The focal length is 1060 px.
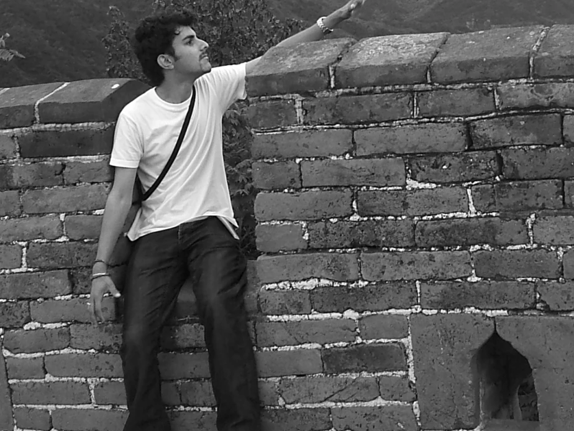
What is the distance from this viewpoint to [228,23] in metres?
27.6

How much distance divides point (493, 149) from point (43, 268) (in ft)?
5.20

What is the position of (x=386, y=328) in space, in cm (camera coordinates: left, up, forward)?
(-30, -33, 321)

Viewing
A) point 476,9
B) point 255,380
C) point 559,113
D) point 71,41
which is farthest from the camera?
point 476,9

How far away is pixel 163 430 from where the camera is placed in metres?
3.52

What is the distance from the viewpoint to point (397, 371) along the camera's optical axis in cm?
323

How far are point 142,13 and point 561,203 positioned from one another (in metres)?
47.7

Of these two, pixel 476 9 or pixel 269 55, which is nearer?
pixel 269 55

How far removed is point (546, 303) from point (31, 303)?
1734 mm

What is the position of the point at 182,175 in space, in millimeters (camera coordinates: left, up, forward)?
(325, 130, 3396)

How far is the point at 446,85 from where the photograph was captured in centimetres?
296

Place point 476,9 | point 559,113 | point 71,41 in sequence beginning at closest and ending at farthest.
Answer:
point 559,113
point 71,41
point 476,9

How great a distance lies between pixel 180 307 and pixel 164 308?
0.09m

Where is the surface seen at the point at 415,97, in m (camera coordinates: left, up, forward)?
(-0.37, 0.33, 3.01)

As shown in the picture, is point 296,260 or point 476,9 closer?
point 296,260

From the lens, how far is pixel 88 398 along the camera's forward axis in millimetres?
3695

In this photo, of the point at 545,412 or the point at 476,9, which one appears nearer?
the point at 545,412

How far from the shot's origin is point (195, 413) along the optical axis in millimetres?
3569

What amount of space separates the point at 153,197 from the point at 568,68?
4.49 feet

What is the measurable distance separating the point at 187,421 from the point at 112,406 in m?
0.27

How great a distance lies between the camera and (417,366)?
10.5 feet

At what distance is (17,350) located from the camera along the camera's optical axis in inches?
148

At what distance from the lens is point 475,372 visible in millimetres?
3152
